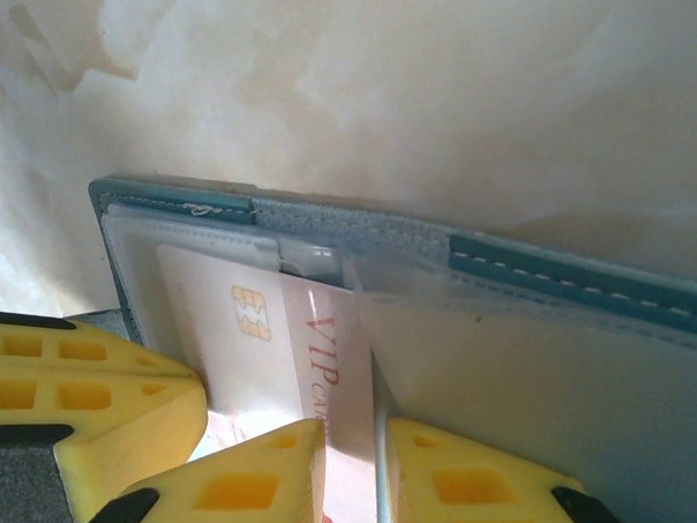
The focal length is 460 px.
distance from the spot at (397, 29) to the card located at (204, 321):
7 cm
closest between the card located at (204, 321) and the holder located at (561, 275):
The holder
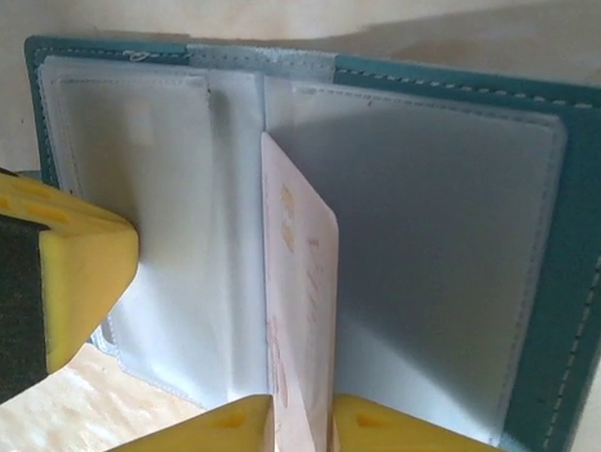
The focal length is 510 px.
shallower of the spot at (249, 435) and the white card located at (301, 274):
The spot at (249, 435)
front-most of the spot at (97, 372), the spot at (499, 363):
The spot at (499, 363)
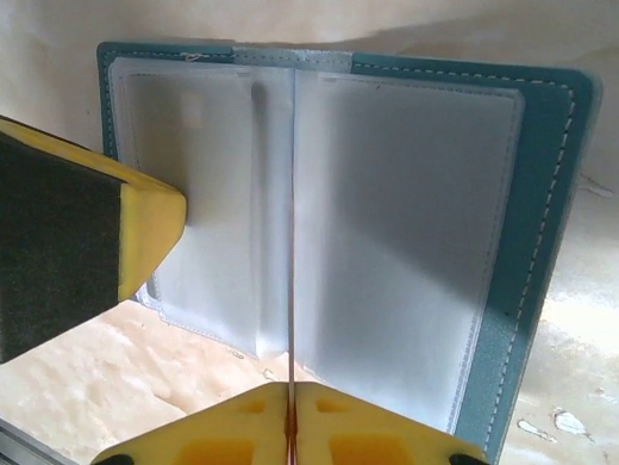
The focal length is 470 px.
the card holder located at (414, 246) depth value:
13 cm
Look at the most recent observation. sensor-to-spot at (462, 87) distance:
11 cm
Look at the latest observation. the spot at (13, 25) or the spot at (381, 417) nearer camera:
The spot at (381, 417)
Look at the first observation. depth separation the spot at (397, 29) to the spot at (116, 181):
5 cm
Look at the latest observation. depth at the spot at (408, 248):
13 cm
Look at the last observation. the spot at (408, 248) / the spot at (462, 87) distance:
4 cm
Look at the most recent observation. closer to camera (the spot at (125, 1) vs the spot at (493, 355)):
The spot at (493, 355)
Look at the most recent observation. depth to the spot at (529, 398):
14 cm
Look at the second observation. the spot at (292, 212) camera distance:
10 cm
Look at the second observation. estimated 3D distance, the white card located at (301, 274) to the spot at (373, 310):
3 cm
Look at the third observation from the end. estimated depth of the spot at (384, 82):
7 cm
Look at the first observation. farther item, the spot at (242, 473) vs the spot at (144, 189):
The spot at (144, 189)
